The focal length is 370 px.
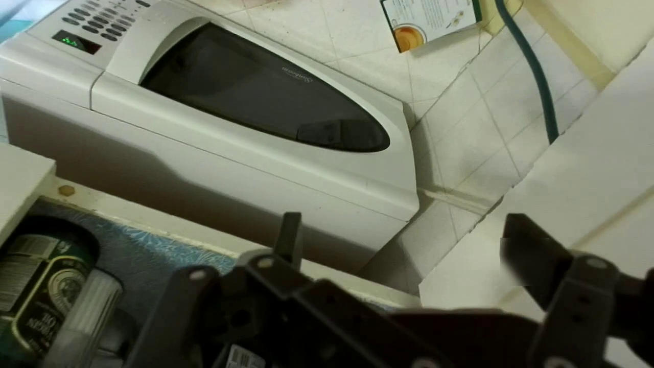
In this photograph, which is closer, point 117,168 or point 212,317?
point 212,317

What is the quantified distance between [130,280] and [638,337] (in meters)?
0.420

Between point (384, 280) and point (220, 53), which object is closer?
point (220, 53)

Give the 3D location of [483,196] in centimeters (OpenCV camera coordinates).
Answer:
(18.9, 1.4, 46.4)

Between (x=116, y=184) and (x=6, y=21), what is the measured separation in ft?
1.038

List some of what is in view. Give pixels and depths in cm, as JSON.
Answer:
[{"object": "oil bottle", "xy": [46, 286], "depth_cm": 28.9}]

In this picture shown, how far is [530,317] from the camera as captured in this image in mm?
284

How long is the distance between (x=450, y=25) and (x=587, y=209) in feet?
1.065

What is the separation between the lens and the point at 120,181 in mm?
432

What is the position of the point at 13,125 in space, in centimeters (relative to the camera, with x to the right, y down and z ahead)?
(-32.2, -6.0, 38.1)

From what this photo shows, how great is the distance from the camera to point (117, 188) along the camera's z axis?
1.452 feet

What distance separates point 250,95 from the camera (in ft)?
1.501

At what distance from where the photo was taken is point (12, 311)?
0.265 m

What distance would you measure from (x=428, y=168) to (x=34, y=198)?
0.491 meters

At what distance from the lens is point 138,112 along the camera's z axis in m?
0.362

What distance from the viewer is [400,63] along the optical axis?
611mm

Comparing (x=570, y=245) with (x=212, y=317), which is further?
(x=570, y=245)

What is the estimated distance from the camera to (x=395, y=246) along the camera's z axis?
0.591 metres
